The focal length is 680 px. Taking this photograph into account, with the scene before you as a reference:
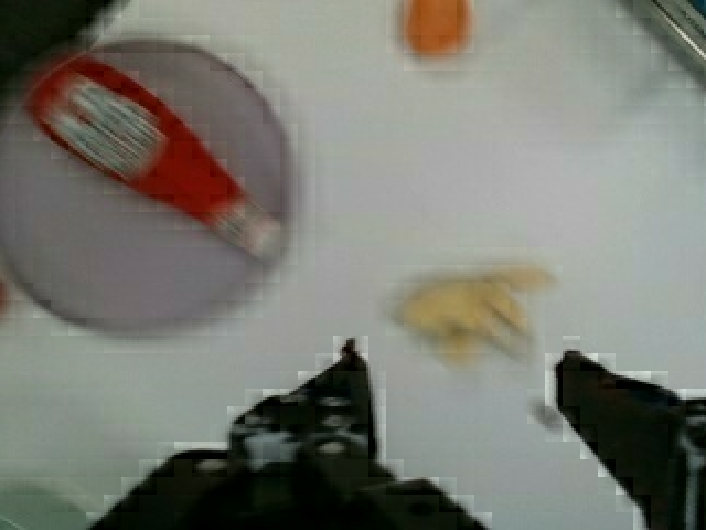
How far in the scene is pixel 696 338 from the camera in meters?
0.61

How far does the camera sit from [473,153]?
59.9 centimetres

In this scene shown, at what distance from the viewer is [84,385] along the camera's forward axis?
1.923 feet

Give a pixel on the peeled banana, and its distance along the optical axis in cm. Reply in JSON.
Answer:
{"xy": [473, 310], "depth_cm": 59.8}

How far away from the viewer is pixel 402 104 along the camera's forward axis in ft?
1.96

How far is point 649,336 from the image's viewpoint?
605mm

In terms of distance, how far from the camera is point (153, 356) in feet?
1.93

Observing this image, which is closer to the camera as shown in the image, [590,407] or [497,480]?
[590,407]

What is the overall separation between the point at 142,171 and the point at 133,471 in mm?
256

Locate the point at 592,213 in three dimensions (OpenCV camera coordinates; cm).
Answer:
(20.9, -4.5, 60.3)

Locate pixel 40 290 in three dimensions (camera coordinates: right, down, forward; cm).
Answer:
(-26.8, 2.2, 58.3)

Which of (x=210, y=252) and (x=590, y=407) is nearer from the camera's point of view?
(x=590, y=407)

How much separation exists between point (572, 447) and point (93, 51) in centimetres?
53.4

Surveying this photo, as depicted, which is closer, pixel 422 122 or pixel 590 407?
pixel 590 407

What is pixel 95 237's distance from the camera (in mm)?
585

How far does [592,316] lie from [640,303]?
0.04 metres

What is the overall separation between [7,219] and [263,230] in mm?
217

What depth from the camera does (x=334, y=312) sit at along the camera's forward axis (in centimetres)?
59.4
